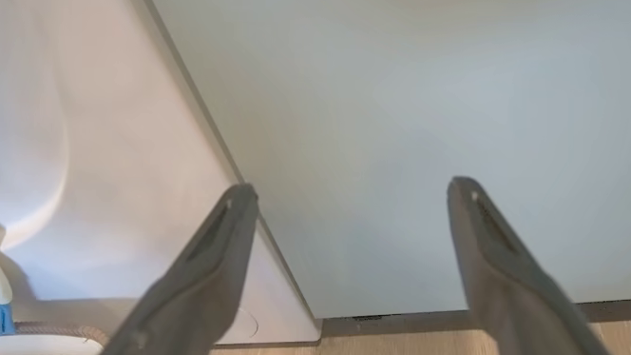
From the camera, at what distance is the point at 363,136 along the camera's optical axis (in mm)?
303

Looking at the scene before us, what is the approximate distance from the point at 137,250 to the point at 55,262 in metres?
0.092

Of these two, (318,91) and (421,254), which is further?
(421,254)

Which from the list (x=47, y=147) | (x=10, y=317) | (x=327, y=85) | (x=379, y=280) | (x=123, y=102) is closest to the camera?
(x=327, y=85)

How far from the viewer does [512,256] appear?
81mm

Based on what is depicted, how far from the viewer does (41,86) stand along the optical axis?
1.058ft

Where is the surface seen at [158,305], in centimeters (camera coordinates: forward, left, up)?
(7.8, 2.5, -2.0)

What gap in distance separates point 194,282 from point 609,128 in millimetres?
287

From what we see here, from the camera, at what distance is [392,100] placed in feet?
0.914

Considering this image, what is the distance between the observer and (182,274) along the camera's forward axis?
83 millimetres

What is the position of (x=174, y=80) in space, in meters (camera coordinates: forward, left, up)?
(0.287, 0.086, 0.059)

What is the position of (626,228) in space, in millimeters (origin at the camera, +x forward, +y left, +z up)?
(341, -240, -41)

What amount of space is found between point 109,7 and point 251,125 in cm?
10.6

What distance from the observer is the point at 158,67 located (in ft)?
0.922

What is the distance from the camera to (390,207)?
350 mm

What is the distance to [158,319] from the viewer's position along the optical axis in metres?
0.075

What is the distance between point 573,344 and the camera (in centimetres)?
6.6

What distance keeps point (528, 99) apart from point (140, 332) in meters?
0.258

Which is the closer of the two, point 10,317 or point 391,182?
point 391,182

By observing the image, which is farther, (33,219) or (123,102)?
(33,219)

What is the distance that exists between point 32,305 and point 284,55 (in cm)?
43.9

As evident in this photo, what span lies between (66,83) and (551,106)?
30.2cm

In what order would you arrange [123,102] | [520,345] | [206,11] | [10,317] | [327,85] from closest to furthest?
[520,345]
[206,11]
[327,85]
[123,102]
[10,317]
